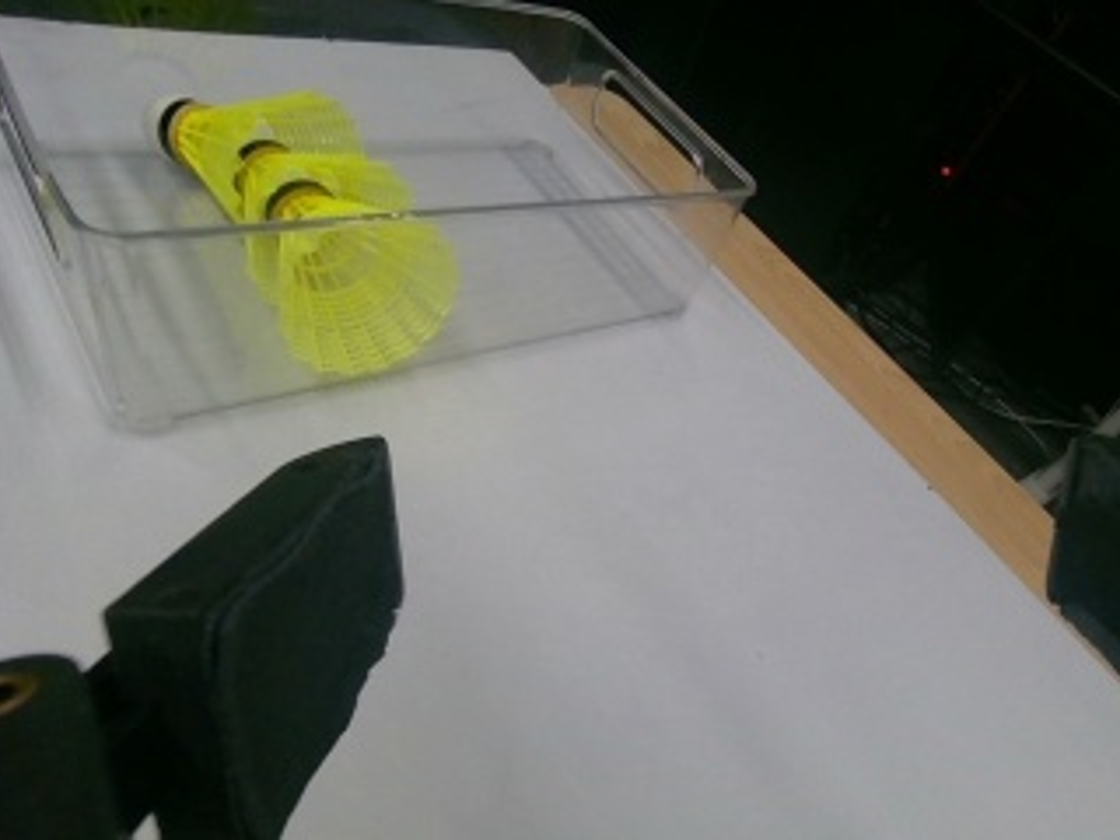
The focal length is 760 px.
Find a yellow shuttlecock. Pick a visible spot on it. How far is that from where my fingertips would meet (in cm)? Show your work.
Where the fingertips would meet: at (720, 464), depth ≈ 11.2 cm
Yellow shuttlecock: at (204, 131), depth ≈ 29.0 cm
Ahead = object depth - fingertip depth = 29.0 - 11.2 = 17.8 cm
Right of the fingertips ≈ -18.3 cm
Down from the fingertips ≈ -11.7 cm
Straight-line distance = sqrt(ahead^2 + right^2 + down^2) = sqrt(17.8^2 + (-18.3)^2 + (-11.7)^2) = 28.1 cm
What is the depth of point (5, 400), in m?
0.230
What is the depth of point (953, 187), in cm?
180.2
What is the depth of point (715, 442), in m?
0.340
